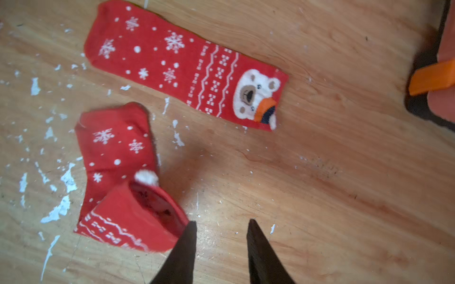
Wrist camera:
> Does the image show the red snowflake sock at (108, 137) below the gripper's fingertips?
no
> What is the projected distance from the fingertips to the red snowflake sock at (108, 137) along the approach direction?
10.7 cm
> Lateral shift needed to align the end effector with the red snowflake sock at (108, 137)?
13.8 cm to the left
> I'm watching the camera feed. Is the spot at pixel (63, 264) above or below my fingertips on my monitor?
below
